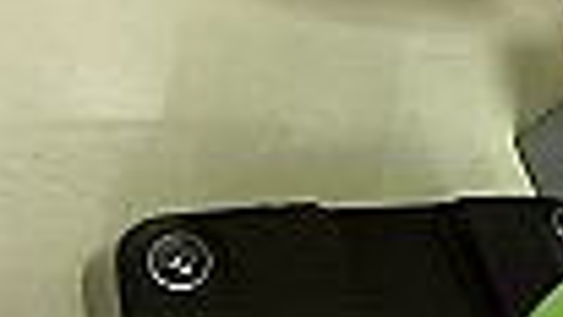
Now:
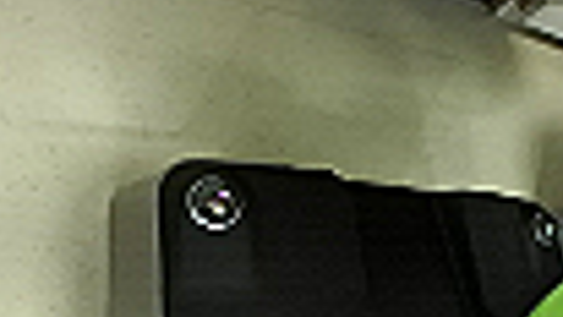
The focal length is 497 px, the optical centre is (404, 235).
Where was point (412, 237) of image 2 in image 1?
[417, 258]
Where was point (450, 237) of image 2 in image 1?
[461, 250]
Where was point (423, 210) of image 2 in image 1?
[426, 225]
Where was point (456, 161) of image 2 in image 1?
[464, 163]
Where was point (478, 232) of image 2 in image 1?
[490, 240]
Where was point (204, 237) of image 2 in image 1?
[172, 300]
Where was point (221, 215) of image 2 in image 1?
[188, 274]
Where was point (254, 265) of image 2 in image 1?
out of view
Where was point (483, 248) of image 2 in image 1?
[498, 257]
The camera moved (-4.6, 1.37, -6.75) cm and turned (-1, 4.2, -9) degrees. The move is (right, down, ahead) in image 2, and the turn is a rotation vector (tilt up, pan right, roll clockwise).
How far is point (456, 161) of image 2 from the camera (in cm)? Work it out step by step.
Match in image 1: (464, 163)
Lens distortion: small
Without the rotation = (464, 163) rotated by (1, -4.2, 9) degrees = (439, 162)
Parallax in x = 439 - 456 = -17 px
Pixels from centre = 439 - 404 = 35 px
Depth = (focal length * move right - pixels from centre * move ahead) / parallax = (497 * (-4.6) - 35 * (-6.75)) / (-17) = (-2286.2 - (-236.25)) / (-17) = -2049.95 / (-17) = 120.6 cm
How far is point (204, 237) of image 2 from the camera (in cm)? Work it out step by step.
Match in image 1: (172, 300)
Lens distortion: small
Without the rotation = (172, 300) rotated by (1, -4.2, 9) degrees = (119, 252)
Parallax in x = 119 - 204 = -85 px
Pixels from centre = 119 - 404 = -285 px
Depth = (focal length * move right - pixels from centre * move ahead) / parallax = (497 * (-4.6) - (-285) * (-6.75)) / (-85) = (-2286.2 - 1923.75) / (-85) = -4209.95 / (-85) = 49.5 cm
